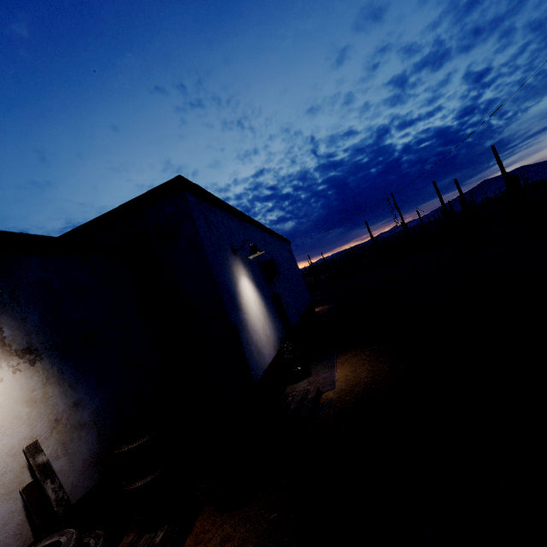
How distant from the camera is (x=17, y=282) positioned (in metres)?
3.49

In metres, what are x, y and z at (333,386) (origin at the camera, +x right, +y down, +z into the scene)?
(1.27, 2.38, 5.74)

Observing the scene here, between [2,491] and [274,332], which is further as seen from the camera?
[274,332]

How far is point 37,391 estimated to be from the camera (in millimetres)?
3262

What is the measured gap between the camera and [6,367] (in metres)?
3.07

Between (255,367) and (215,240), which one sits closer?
(255,367)

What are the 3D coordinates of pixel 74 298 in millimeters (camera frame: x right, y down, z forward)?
(-3014, 382, 4148)

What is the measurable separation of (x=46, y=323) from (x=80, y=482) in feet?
6.64

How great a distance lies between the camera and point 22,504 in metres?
2.79

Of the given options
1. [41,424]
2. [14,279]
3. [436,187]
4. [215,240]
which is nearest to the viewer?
[41,424]

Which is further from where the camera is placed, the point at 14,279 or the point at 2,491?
the point at 14,279

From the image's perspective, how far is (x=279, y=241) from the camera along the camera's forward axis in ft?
47.4

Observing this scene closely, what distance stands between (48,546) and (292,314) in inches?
346

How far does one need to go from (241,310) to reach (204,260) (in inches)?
54.1

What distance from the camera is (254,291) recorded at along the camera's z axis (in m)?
7.23

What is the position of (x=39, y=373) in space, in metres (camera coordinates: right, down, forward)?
(-2.87, 1.22, 3.36)

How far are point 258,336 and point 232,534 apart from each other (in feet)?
11.8

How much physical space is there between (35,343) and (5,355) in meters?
0.34

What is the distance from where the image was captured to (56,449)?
3.23 m

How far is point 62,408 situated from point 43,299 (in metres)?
1.46

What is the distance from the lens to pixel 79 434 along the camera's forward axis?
3516 mm

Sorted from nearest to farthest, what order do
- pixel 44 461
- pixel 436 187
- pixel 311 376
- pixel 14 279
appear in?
pixel 44 461
pixel 14 279
pixel 311 376
pixel 436 187

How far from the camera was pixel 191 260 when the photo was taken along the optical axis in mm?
5352
